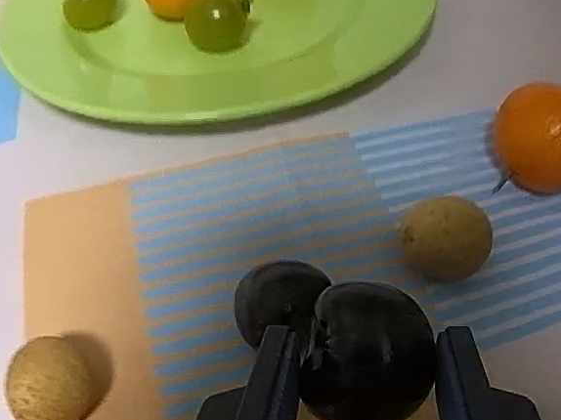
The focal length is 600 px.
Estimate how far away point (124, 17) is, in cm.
27.4
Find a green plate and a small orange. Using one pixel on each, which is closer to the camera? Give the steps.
Green plate: at (337, 28), depth ≈ 27.4 cm
Small orange: at (544, 130), depth ≈ 19.9 cm
Comparison: 19.9 < 27.4
Answer: small orange
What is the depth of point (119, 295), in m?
0.178
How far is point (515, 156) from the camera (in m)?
0.205
